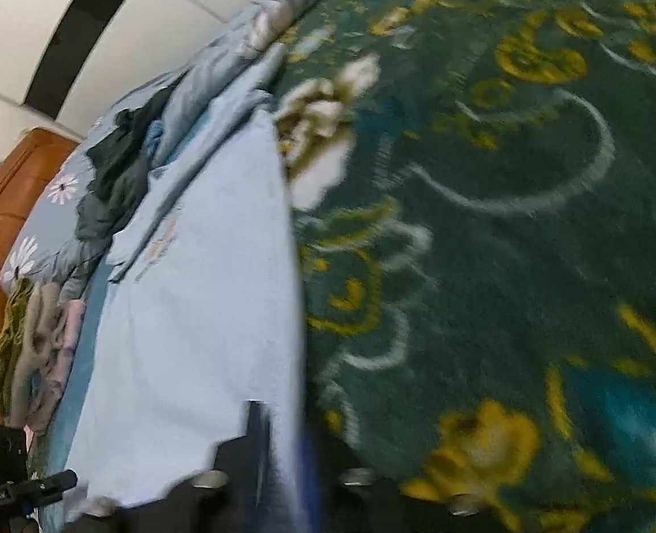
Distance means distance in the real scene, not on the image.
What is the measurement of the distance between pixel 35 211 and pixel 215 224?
1.169m

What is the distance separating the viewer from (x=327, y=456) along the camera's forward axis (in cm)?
8.6

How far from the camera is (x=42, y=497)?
0.615 feet

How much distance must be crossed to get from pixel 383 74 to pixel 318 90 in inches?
2.63

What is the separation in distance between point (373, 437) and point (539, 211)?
0.083m

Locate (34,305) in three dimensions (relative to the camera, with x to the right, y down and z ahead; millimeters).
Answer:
(-559, 53, 497)

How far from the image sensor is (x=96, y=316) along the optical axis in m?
0.509

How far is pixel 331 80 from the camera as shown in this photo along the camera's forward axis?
0.230 metres

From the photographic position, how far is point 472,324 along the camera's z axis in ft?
0.296

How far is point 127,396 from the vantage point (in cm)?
22.2

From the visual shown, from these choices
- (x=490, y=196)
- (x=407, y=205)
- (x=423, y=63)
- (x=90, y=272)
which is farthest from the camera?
(x=90, y=272)

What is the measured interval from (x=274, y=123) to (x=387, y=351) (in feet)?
0.707

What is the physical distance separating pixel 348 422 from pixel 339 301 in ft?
0.143

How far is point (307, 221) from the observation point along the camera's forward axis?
0.532 ft

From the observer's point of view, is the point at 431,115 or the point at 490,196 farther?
the point at 431,115

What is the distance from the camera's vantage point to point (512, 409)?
7.2cm

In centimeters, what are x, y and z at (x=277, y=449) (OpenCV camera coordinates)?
(-1.4, 5.6, 9.6)

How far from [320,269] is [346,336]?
34 millimetres

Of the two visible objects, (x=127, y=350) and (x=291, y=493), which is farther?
(x=127, y=350)

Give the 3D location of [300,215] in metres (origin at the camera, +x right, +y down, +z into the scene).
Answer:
(-0.013, -0.025, 0.169)

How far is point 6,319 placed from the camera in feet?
1.464

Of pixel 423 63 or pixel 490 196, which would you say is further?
pixel 423 63

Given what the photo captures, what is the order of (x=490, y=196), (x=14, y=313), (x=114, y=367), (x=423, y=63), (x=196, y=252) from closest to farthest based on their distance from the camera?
(x=490, y=196) → (x=423, y=63) → (x=196, y=252) → (x=114, y=367) → (x=14, y=313)
